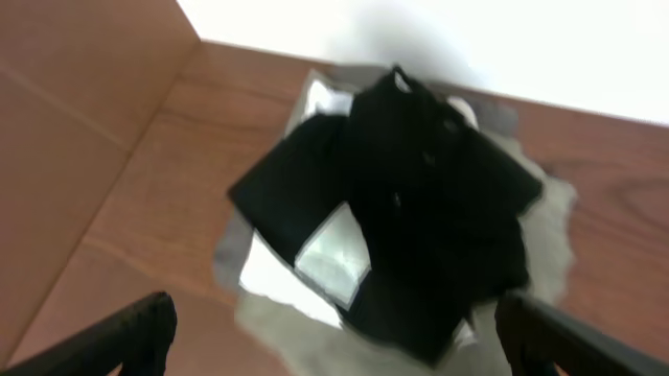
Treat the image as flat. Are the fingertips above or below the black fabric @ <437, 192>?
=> below
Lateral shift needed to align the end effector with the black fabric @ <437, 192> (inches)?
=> 3.0in right
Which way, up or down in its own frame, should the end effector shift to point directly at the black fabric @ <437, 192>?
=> down
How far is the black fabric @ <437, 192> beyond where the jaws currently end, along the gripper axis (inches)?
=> 6.3in
